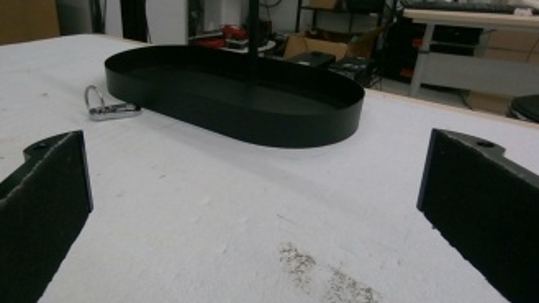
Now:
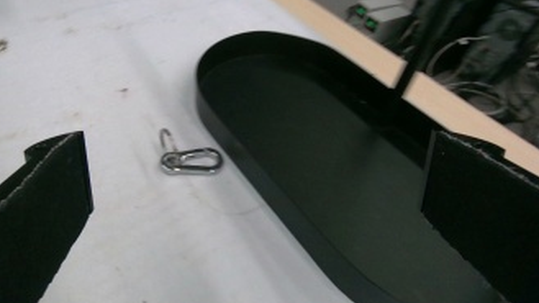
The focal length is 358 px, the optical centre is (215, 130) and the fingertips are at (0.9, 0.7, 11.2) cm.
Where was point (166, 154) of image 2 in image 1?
[93, 109]
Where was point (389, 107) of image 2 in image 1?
[251, 69]
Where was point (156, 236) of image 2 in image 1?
[98, 146]
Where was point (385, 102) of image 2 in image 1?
[248, 67]
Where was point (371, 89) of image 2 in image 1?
[234, 61]
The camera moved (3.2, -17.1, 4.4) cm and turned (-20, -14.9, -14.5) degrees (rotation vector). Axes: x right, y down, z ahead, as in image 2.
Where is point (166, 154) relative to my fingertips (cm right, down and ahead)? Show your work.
Match in image 1: (93, 109)
Lens distortion: small
Without the rotation = (93, 109) rotated by (20, 14.9, 14.5) degrees = (209, -40)
Disparity in y = -40 - 154 = -194 px
Pixels from centre = -40 - 130 = -170 px
Depth = (focal length * move down - pixels from centre * move ahead) / disparity = (358 * (-17.1) - (-170) * 4.4) / (-194) = (-6121.8 - (-748)) / (-194) = -5373.8 / (-194) = 27.7 cm
Right of the camera = (x - centre x) * depth / focal length = (166 - 215) * 27.7 / 358 = -3.8 cm
Down from the camera = (y - centre y) * depth / focal length = (154 - 130) * 27.7 / 358 = 1.9 cm
From the fingertips = (right, down, depth) - fingertips = (-3.8, 1.9, 27.7) - (0.9, 0.7, 11.2) = (-4.7, 1.2, 16.5) cm
Between the fingers? no
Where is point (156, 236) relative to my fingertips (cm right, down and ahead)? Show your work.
Match in image 1: (98, 146)
Lens distortion: small
Without the rotation = (98, 146) rotated by (20, 14.9, 14.5) degrees = (207, 2)
Disparity in y = 2 - 236 = -234 px
Pixels from centre = 2 - 130 = -128 px
Depth = (focal length * move down - pixels from centre * move ahead) / disparity = (358 * (-17.1) - (-128) * 4.4) / (-234) = (-6121.8 - (-563.2)) / (-234) = -5558.6 / (-234) = 23.8 cm
Right of the camera = (x - centre x) * depth / focal length = (156 - 215) * 23.8 / 358 = -3.9 cm
Down from the camera = (y - centre y) * depth / focal length = (236 - 130) * 23.8 / 358 = 7.0 cm
From the fingertips = (right, down, depth) - fingertips = (-3.9, 7.0, 23.8) - (0.9, 0.7, 11.2) = (-4.8, 6.3, 12.6) cm
Between the fingers? no
